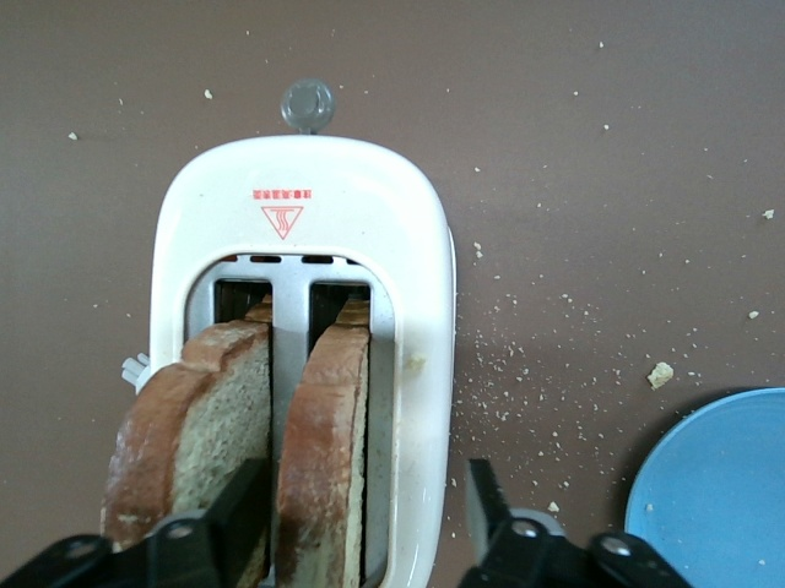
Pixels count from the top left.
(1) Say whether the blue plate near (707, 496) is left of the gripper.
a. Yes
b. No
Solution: b
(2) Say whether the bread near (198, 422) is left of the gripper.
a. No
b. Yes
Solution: b
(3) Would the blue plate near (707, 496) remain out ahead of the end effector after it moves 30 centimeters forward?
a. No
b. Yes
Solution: a
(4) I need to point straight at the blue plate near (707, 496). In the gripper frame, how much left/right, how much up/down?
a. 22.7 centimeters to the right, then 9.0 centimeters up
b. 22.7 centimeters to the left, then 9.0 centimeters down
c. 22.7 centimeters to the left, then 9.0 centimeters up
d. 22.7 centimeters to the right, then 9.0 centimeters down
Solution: d
